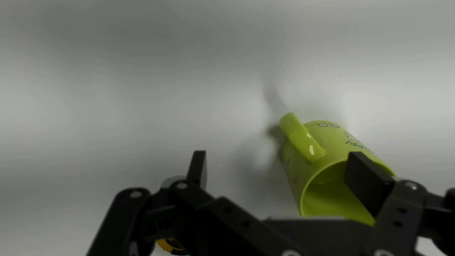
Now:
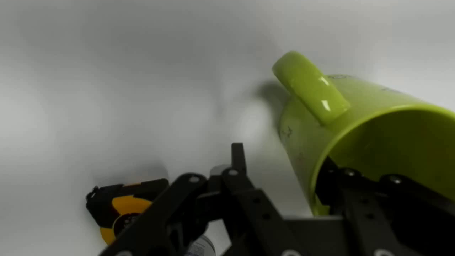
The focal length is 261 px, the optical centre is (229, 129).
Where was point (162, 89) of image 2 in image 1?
[201, 133]
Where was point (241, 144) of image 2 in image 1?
[259, 174]
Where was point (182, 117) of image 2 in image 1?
[215, 150]
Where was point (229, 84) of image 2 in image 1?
[247, 127]
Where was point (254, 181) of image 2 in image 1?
[268, 193]
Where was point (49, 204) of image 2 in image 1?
hidden
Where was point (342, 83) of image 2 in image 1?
[323, 131]
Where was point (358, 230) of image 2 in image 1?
on the gripper
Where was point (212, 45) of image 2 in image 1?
[235, 103]
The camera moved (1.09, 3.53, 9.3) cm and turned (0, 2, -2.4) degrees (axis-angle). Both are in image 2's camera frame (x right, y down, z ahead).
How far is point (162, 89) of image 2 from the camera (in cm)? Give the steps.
Match in image 1: (201, 133)
Lens distortion: small
Corrected for the turn = (201, 133) rotated by (0, -2, 2.4) degrees = (192, 132)
Disparity in y = 132 − 89 = 43 px
Pixels from centre = 132 − 129 = 3 px
Depth = (focal length × move down − pixels from centre × move ahead) / disparity = (261 × 3.53 − 3 × 9.3) / 43 = (921.33 − 27.9) / 43 = 893.43 / 43 = 20.8 cm
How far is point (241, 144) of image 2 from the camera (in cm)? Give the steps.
Match in image 1: (259, 174)
Lens distortion: small
Corrected for the turn = (259, 174) rotated by (0, -2, 2.4) degrees = (248, 175)
Disparity in y = 175 − 144 = 31 px
Pixels from centre = 175 − 129 = 46 px
Depth = (focal length × move down − pixels from centre × move ahead) / disparity = (261 × 3.53 − 46 × 9.3) / 31 = (921.33 − 427.8) / 31 = 493.53 / 31 = 15.9 cm
